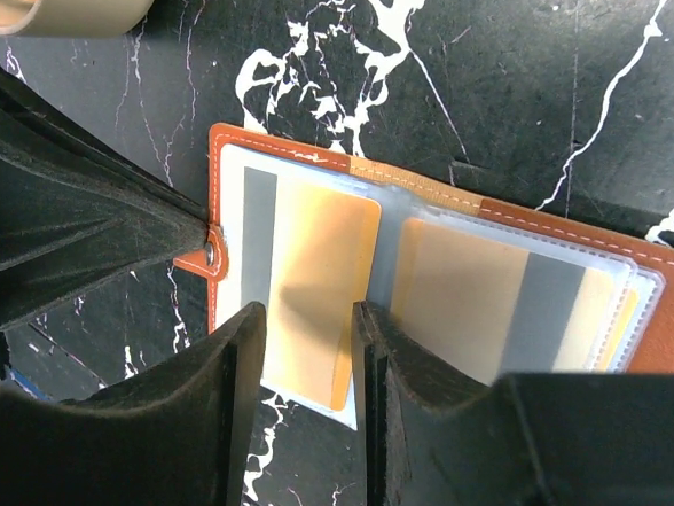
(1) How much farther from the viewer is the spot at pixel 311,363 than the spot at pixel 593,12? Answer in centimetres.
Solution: Approximately 6.4 cm.
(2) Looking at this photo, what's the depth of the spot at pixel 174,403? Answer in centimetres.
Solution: Approximately 6.3 cm.
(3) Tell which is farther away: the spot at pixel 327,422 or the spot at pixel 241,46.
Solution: The spot at pixel 327,422.
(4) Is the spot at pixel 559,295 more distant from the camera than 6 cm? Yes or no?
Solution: Yes.
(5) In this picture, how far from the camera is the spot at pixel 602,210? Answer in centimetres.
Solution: Approximately 11.3 cm.
